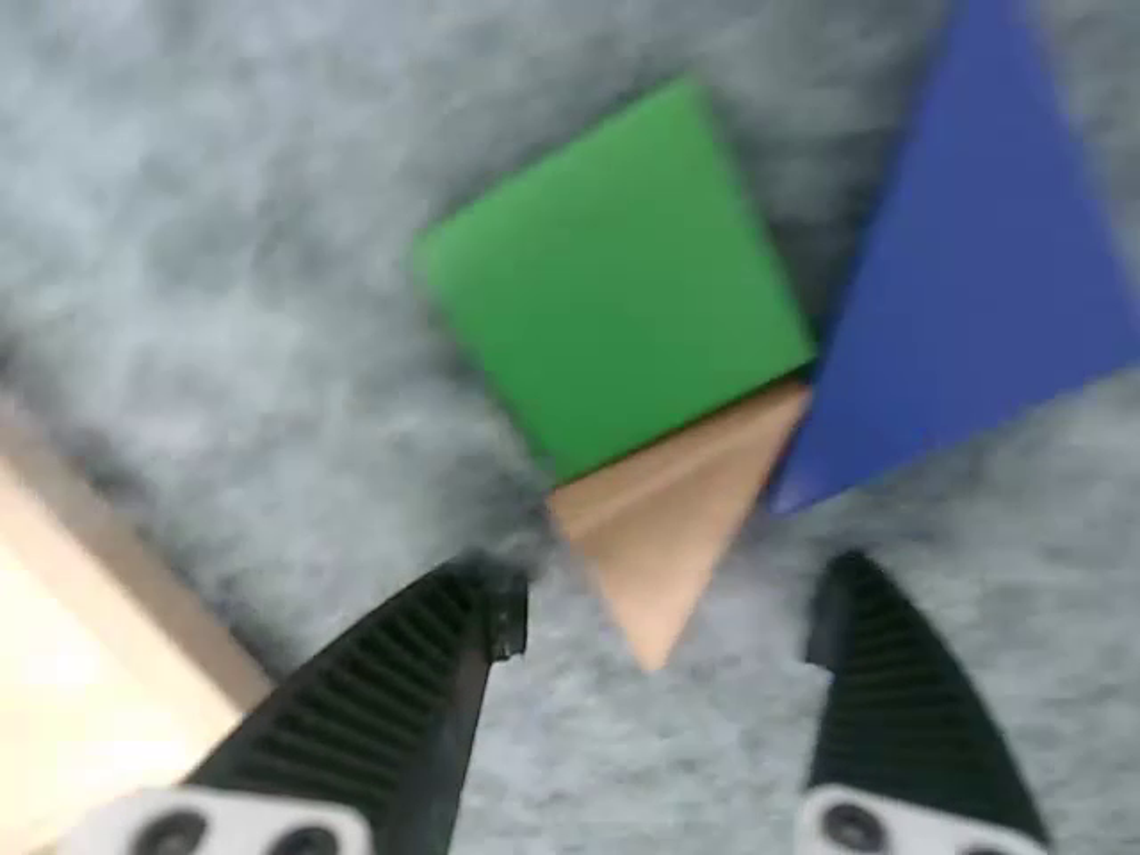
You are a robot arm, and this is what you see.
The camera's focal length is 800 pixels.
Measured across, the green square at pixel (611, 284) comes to 3.5 centimetres.
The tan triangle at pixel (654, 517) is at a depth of 10.4 centimetres.
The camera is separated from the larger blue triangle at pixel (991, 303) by 8.7 centimetres.
